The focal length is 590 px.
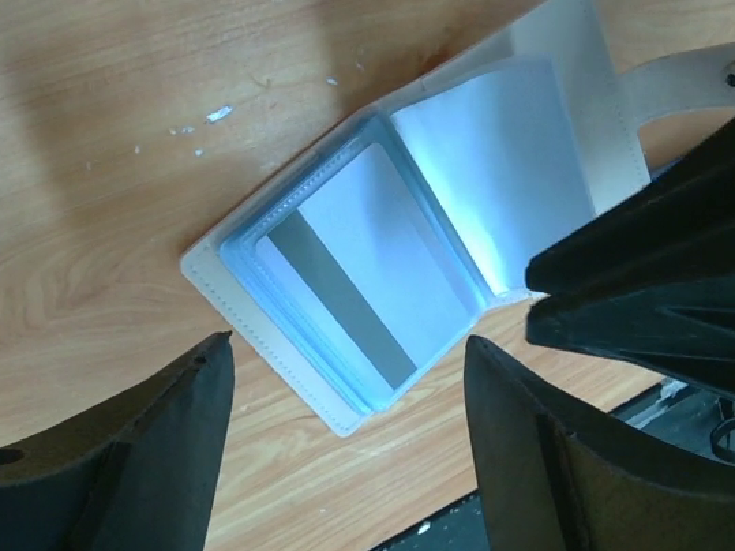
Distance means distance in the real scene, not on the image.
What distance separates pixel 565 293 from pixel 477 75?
7.9 centimetres

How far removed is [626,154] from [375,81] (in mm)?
93

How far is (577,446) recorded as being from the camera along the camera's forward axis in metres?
0.081

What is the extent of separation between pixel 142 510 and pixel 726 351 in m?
0.139

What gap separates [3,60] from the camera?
0.151 metres

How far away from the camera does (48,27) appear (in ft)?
0.502

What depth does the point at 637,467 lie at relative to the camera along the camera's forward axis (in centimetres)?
7.3

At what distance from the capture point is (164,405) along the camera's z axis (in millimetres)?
94

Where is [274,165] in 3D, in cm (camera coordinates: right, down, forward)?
(-3.1, -3.6, 19.4)

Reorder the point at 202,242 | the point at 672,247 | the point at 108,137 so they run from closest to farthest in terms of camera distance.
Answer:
1. the point at 672,247
2. the point at 108,137
3. the point at 202,242

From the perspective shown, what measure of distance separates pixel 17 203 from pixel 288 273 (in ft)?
0.270

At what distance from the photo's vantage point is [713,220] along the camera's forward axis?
0.466 feet

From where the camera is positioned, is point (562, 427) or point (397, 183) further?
point (397, 183)

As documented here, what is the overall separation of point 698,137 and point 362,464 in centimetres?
21.6

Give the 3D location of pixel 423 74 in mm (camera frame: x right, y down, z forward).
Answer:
(19, -70, 206)

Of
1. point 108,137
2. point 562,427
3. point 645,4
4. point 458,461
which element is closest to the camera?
point 562,427

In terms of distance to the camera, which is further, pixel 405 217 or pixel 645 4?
pixel 645 4

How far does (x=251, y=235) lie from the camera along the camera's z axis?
18.5cm

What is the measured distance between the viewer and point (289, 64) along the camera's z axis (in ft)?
0.604

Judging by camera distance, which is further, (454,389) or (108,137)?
(454,389)

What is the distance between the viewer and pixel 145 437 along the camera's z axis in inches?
3.27

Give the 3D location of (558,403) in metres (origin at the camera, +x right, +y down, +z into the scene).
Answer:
(0.032, 0.022, 0.100)

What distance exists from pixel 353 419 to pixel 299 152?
10.9 centimetres
